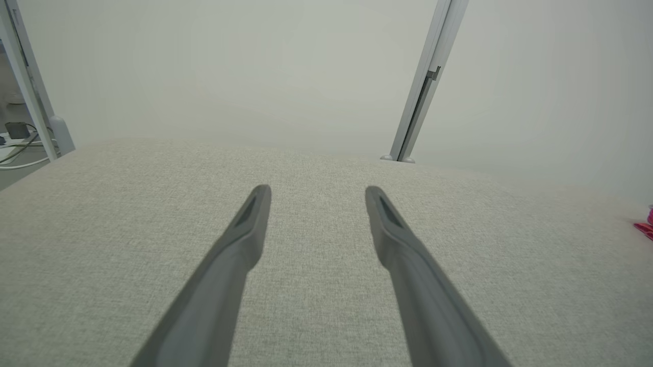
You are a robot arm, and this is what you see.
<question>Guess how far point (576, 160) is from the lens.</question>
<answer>Roughly 30 in</answer>
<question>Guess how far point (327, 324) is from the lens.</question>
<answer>Roughly 7 in</answer>
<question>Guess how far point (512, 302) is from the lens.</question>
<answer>Roughly 9 in</answer>
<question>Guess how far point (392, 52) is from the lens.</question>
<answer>Roughly 24 in</answer>
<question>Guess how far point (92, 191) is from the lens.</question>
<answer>Roughly 11 in</answer>
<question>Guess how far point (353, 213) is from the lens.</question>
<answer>Roughly 12 in</answer>
